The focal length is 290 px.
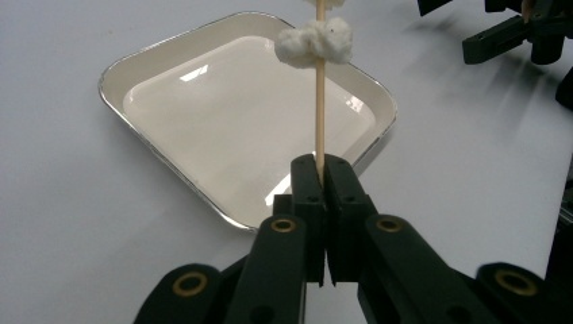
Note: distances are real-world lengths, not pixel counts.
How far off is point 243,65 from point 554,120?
278 mm

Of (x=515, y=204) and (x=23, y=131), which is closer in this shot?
(x=23, y=131)

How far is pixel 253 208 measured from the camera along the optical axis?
0.523 ft

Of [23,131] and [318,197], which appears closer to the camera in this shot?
[318,197]

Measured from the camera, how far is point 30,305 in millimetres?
119

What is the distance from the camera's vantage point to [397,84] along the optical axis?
251 mm

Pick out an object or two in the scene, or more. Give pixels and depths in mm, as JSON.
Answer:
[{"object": "tray", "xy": [135, 57], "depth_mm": 186}]

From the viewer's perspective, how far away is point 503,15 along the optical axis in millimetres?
373

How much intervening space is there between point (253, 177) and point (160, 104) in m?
0.079

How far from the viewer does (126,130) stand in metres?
0.175

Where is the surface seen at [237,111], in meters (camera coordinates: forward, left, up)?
(0.197, 0.033, 0.034)

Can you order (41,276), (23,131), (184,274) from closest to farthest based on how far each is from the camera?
(184,274) → (41,276) → (23,131)

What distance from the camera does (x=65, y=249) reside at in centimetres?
13.3

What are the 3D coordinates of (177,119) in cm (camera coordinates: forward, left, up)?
(18.4, 6.9, 2.7)

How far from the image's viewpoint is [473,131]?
0.233 m

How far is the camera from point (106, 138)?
169mm

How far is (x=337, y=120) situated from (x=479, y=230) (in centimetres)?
11.3

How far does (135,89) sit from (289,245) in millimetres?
173
